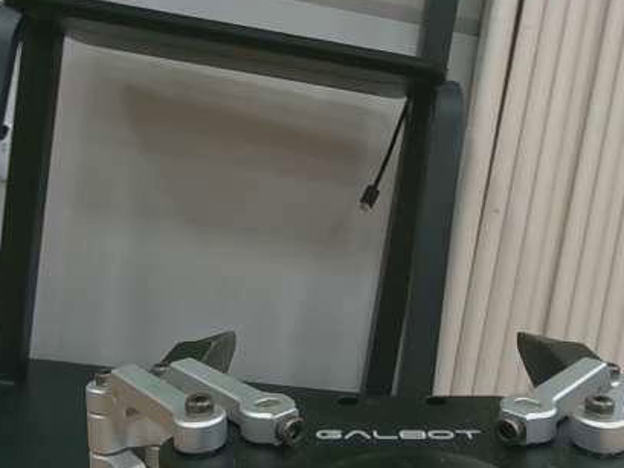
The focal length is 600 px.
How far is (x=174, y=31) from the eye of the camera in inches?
24.76

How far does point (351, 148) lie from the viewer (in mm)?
962

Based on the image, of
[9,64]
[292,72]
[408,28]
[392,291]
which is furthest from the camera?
[408,28]

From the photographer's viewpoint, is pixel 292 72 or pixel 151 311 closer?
pixel 292 72

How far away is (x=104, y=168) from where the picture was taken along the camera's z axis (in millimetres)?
931

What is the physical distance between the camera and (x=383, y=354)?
2.880 ft

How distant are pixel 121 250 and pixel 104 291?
7.1cm

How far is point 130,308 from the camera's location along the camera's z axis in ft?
3.190

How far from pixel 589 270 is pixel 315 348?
0.456 metres

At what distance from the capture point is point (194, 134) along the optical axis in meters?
0.935

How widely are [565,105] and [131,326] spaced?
747 mm

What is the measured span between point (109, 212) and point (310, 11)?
1.456 ft

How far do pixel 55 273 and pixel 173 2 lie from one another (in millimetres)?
455

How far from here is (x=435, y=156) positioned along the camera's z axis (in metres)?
0.695

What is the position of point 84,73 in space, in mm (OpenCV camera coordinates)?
(-340, -241, 904)

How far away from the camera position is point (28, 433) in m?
0.742

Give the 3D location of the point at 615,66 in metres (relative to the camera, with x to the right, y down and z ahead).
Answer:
(0.442, -0.244, 0.829)

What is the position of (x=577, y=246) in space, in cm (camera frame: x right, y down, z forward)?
(39.6, 1.9, 86.6)

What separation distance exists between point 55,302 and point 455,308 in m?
0.616

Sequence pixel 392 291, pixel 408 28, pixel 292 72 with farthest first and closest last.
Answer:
pixel 408 28
pixel 392 291
pixel 292 72

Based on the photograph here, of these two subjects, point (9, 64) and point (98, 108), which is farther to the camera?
point (98, 108)

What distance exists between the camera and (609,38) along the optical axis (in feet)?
2.701
